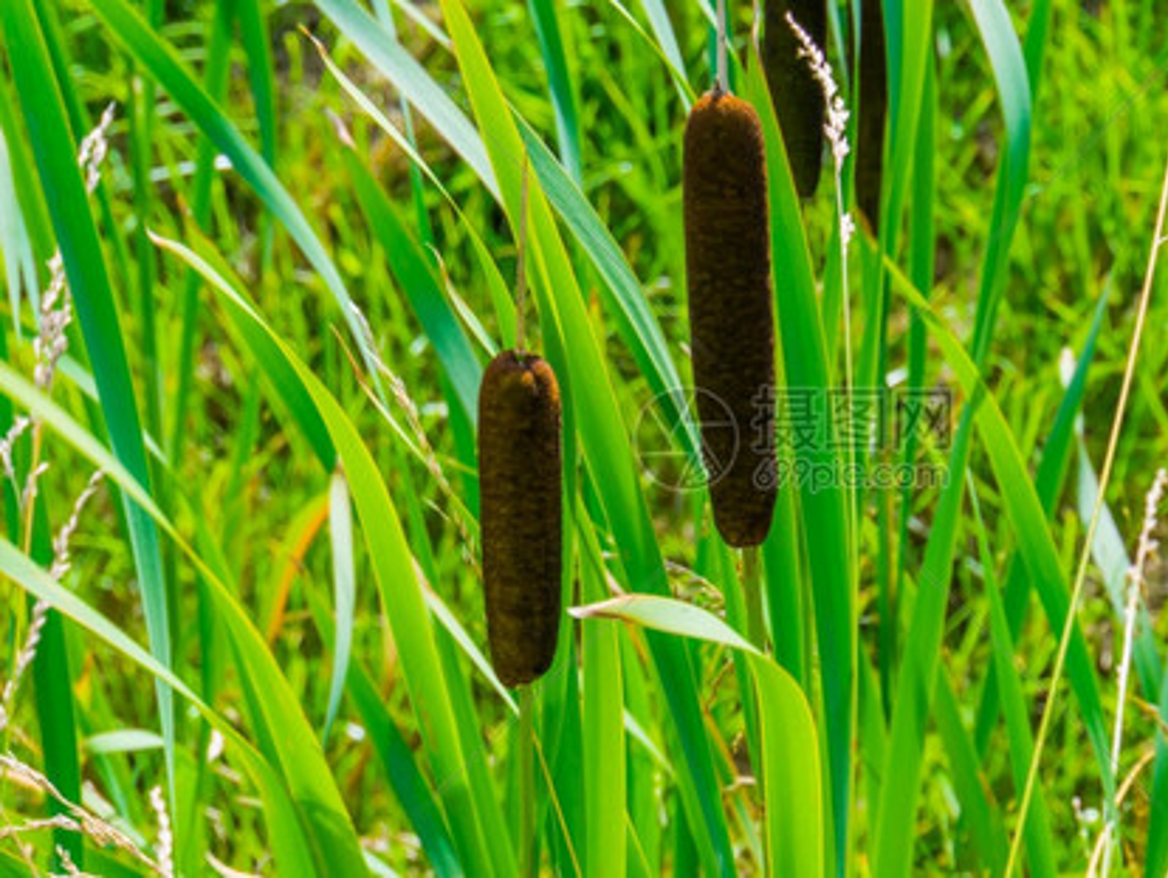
The estimated width of the brown seed head tip at (520, 512) is 1.2 inches.
In real life, the brown seed head tip at (520, 512) is about 4.9 inches long.
The z-distance from the camera to the brown seed head tip at (520, 512) is 42.3 inches.
